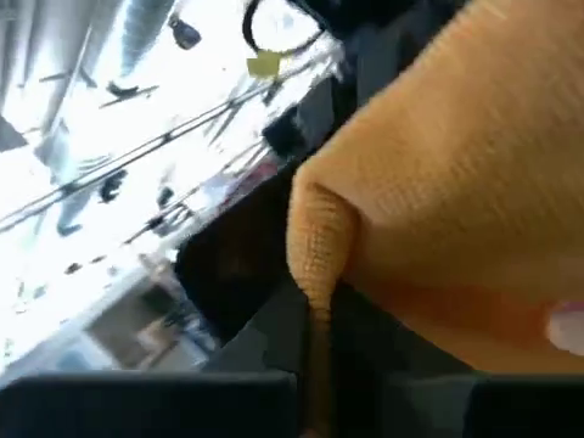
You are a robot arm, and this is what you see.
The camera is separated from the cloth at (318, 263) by 9.0 centimeters.
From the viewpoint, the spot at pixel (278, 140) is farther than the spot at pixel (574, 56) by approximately 14.4 centimeters.
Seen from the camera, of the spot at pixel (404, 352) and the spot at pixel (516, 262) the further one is the spot at pixel (516, 262).
